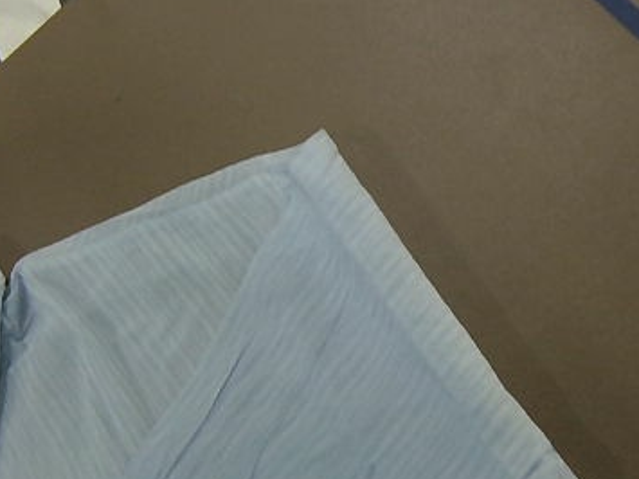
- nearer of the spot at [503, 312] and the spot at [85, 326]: spot at [503, 312]
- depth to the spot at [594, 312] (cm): 32.9
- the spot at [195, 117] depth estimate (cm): 43.5
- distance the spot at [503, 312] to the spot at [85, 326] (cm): 20.9
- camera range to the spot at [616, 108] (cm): 34.7
